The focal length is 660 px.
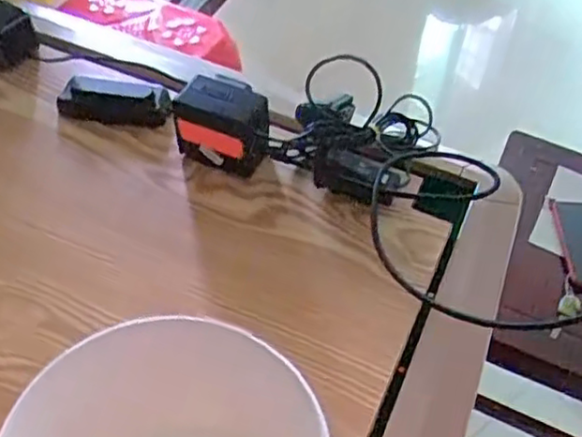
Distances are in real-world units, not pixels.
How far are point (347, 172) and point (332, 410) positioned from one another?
229 millimetres

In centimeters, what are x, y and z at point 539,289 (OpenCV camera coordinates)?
(36.7, 10.5, 96.2)

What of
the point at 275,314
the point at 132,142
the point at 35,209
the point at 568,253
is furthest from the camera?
the point at 568,253

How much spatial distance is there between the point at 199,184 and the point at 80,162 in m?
0.117

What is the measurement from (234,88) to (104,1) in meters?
0.655

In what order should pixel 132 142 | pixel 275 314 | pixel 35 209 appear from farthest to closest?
pixel 132 142, pixel 35 209, pixel 275 314

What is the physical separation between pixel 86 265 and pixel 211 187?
137mm

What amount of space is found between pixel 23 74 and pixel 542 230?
76.7cm

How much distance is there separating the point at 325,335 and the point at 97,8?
84.0 centimetres

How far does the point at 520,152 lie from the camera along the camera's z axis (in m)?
1.188

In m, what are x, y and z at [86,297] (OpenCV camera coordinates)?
(-0.165, 0.064, 0.543)

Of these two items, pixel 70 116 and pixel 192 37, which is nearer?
pixel 70 116

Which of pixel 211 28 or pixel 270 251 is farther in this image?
pixel 211 28

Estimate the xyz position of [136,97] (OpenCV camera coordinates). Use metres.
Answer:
(-0.156, -0.122, 0.677)

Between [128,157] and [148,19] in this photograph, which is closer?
[128,157]

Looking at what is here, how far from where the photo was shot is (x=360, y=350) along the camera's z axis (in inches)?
20.80

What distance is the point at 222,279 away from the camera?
1.860ft

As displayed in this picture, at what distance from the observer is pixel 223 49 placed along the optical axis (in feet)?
3.612

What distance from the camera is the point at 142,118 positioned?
68.1 cm

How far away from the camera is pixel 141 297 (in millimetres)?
548

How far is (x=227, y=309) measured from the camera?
0.549m

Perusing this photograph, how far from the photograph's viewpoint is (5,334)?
0.522m

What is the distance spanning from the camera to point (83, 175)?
2.088ft
